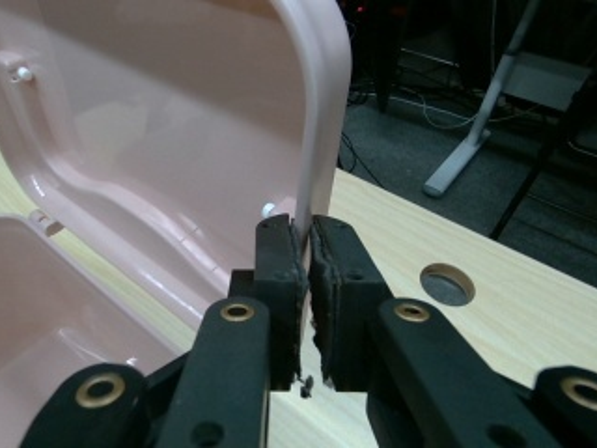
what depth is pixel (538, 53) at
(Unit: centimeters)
Looks like 137 cm.

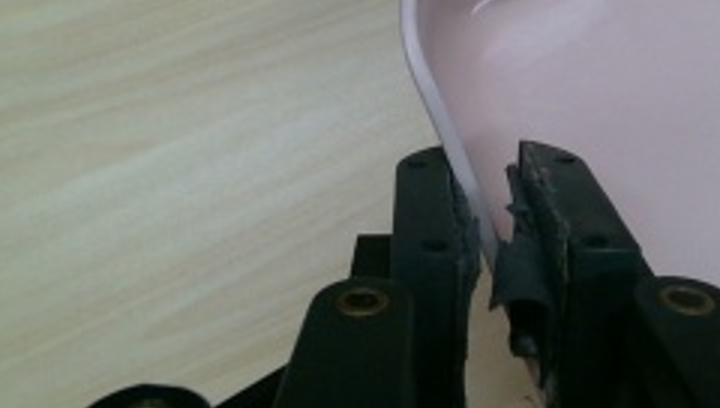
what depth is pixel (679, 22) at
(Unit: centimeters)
Looks like 15 cm.

